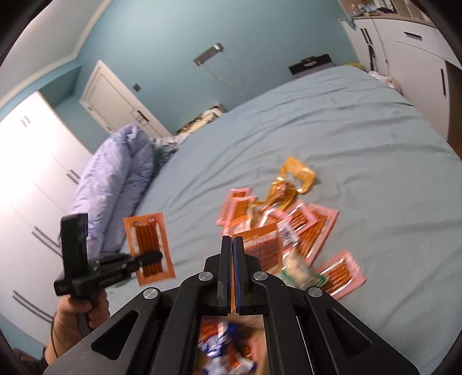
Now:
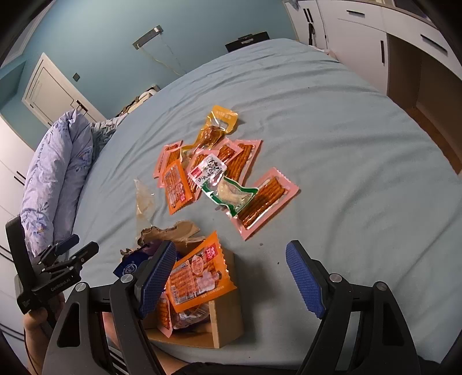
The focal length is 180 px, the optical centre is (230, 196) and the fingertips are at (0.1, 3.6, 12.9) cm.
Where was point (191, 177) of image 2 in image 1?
[259, 240]
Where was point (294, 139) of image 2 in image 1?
[371, 218]
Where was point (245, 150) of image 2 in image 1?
[319, 222]
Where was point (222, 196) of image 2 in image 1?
[289, 271]
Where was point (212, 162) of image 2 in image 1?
[283, 231]
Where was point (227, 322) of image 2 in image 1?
out of view
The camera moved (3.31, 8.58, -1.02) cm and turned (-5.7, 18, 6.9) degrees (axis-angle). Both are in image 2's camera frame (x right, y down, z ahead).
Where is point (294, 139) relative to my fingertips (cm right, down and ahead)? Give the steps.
Match in image 1: (371, 218)
Lens distortion: too large to triangulate
Estimated depth: about 28.9 cm
Right of the camera: about 11.2 cm
Down from the camera: about -10.0 cm
From the fingertips = (right, down, depth) - fingertips = (11.2, -10.0, 28.9) - (0.1, 3.6, 12.9) = (11.1, -13.6, 16.0) cm
Is that point where the fingertips would close? no
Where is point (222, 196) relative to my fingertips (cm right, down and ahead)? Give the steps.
Match in image 1: (289, 271)
Lens distortion: too large to triangulate
Estimated depth: about 29.5 cm
Right of the camera = (x - centre x) * depth / focal length = (222 - 230) * 29.5 / 180 = -1.3 cm
Down from the camera = (y - centre y) * depth / focal length = (196 - 196) * 29.5 / 180 = 0.0 cm
From the fingertips = (right, down, depth) - fingertips = (-1.3, 0.0, 29.5) - (0.1, 3.6, 12.9) = (-1.4, -3.6, 16.6) cm
Is that point where the fingertips would close? no
